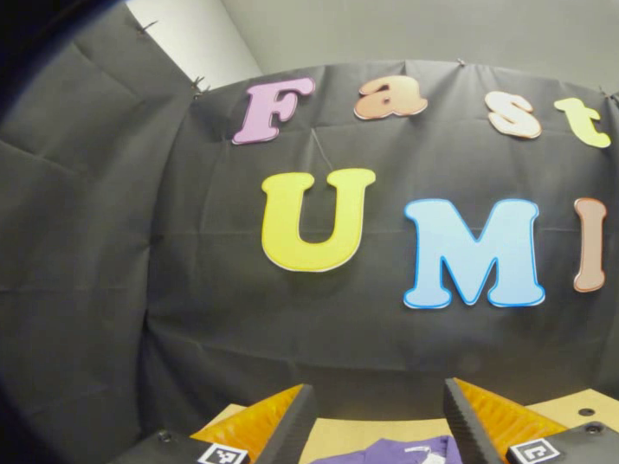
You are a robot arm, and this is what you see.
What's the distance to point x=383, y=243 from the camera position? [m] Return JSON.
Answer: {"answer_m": 0.764}
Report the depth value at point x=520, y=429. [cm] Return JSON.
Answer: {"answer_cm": 5.3}
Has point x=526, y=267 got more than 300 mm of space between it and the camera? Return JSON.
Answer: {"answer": true}
